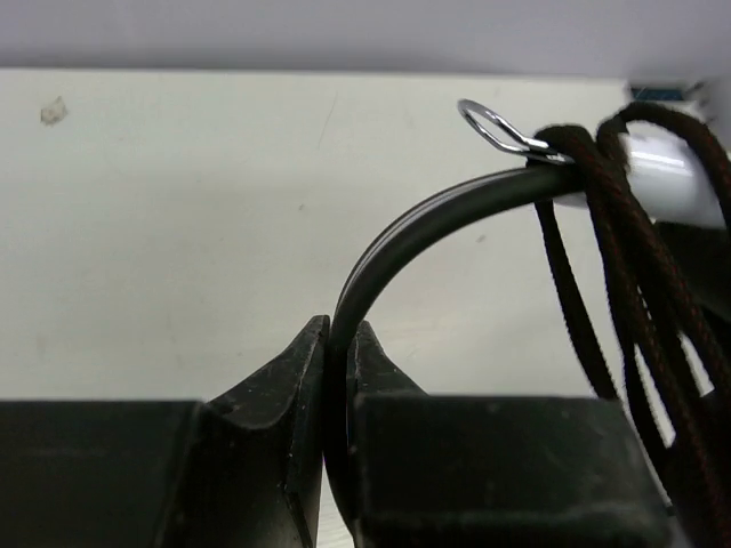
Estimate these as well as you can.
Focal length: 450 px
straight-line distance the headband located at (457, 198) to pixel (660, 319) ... 52 millimeters
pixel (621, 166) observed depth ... 89 millimeters
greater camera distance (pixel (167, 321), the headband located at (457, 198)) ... pixel (167, 321)
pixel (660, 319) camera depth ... 97 millimeters
